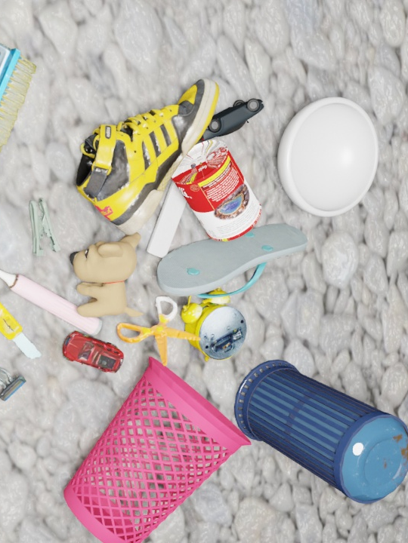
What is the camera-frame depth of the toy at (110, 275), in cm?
93.5
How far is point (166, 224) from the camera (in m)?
0.992
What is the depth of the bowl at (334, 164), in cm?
105.5
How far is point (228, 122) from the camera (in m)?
0.974
